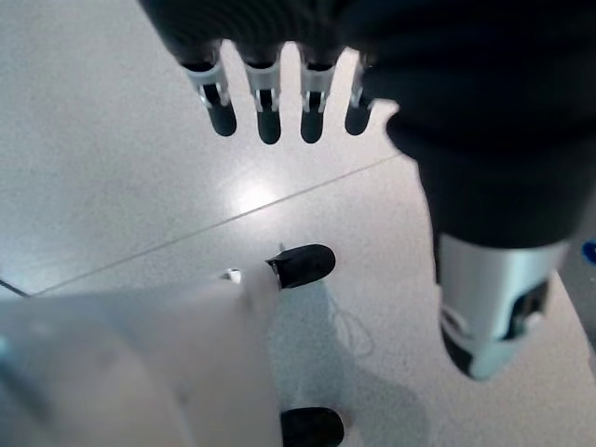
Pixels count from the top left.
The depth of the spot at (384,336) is 0.56 m.
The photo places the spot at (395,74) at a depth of 0.06 m.
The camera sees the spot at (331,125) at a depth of 0.61 m.
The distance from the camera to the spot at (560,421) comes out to 0.54 m.
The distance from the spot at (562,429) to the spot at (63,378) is 0.79 m.
